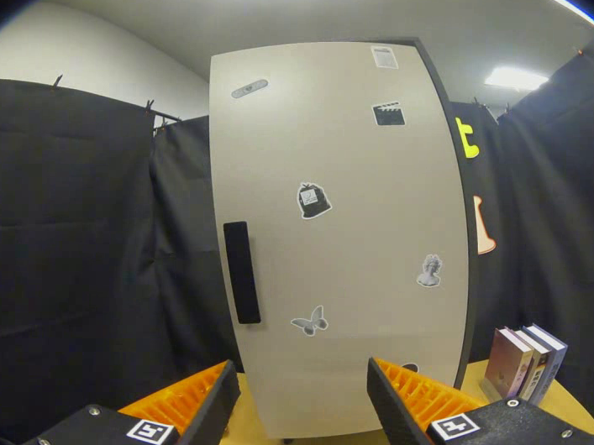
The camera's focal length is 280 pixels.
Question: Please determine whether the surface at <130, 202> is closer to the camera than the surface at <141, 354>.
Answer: No

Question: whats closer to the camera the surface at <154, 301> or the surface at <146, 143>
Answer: The surface at <154, 301>

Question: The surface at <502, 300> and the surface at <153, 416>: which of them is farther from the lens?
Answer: The surface at <502, 300>

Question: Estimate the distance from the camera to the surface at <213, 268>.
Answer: About 94.9 cm

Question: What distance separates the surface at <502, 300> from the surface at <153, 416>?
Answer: About 123.7 cm

